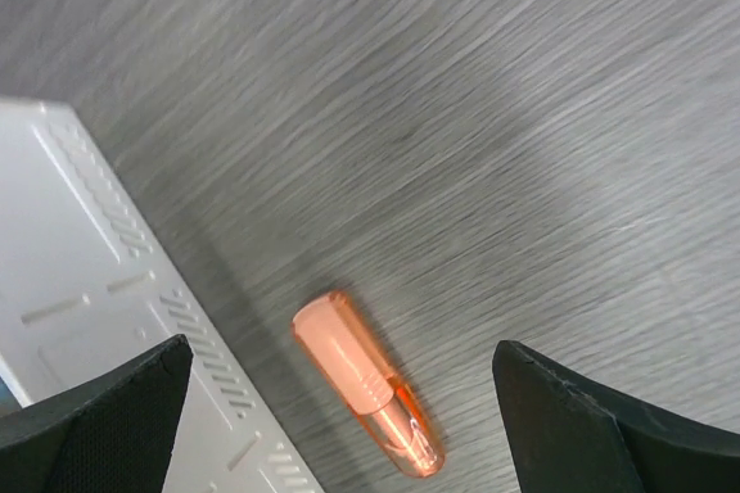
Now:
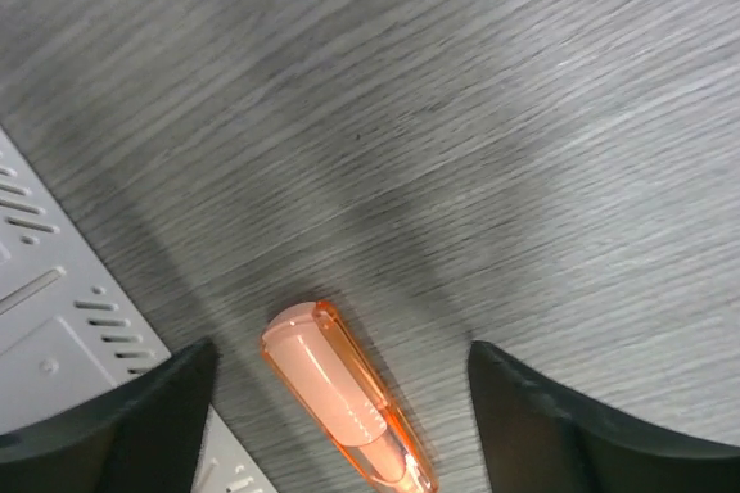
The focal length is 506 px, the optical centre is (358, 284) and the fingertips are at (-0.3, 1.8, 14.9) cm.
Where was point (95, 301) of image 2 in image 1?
[174, 299]
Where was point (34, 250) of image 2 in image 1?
[135, 260]
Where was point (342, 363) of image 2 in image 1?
[352, 337]
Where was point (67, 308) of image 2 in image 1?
[154, 299]
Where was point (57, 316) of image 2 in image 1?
[147, 302]
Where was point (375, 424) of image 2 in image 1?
[383, 392]
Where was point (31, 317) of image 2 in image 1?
[130, 299]
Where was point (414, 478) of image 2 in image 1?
[421, 445]
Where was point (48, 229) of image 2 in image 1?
[146, 248]
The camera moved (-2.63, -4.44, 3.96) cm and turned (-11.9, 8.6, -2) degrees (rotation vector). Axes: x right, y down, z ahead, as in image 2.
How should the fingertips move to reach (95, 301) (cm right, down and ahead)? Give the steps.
Same point in image 1: (174, 299)
Lens distortion: small
Without the rotation = (174, 299) rotated by (11.9, -8.6, 2) degrees = (79, 182)
Shift in y = 182 - 301 = -119 px
Pixels from centre = 182 - 284 = -102 px
Depth = (focal length × move down - pixels from centre × move ahead) / shift = (506 × (-4.44) - (-102) × 3.96) / (-119) = (-2246.64 - (-403.92)) / (-119) = -1842.72 / (-119) = 15.5 cm
Right of the camera = (x - centre x) × depth / focal length = (95 - 358) × 15.5 / 506 = -8.1 cm
Down from the camera = (y - centre y) × depth / focal length = (301 - 284) × 15.5 / 506 = 0.5 cm
From the fingertips = (right, down, depth) - fingertips = (-8.1, 0.5, 15.5) - (-0.3, 1.8, 14.9) = (-7.8, -1.3, 0.6) cm
If I closed now, would that point be between the fingertips? no
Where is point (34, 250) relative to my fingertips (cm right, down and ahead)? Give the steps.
Same point in image 1: (135, 260)
Lens distortion: small
Without the rotation = (135, 260) rotated by (11.9, -8.6, 2) degrees = (30, 135)
Shift in y = 135 - 250 = -115 px
Pixels from centre = 135 - 284 = -149 px
Depth = (focal length × move down - pixels from centre × move ahead) / shift = (506 × (-4.44) - (-149) × 3.96) / (-115) = (-2246.64 - (-590.04)) / (-115) = -1656.6 / (-115) = 14.4 cm
Right of the camera = (x - centre x) × depth / focal length = (34 - 358) × 14.4 / 506 = -9.2 cm
Down from the camera = (y - centre y) × depth / focal length = (250 - 284) × 14.4 / 506 = -1.0 cm
From the fingertips = (right, down, depth) - fingertips = (-9.2, -1.0, 14.4) - (-0.3, 1.8, 14.9) = (-8.9, -2.8, -0.5) cm
If I closed now, would that point be between the fingertips? no
